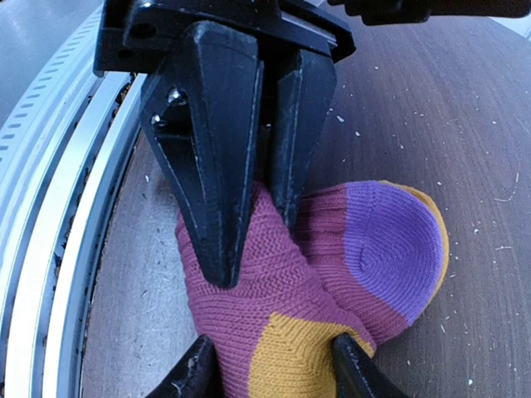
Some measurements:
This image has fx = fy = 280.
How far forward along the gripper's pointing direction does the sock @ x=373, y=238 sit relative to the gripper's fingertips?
about 1.5 in
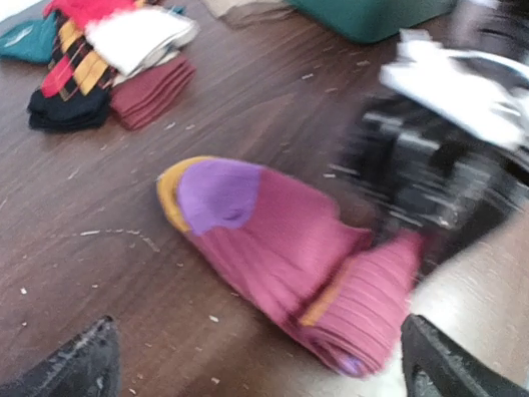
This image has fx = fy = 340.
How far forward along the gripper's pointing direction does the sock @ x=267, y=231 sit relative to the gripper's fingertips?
about 3.5 in
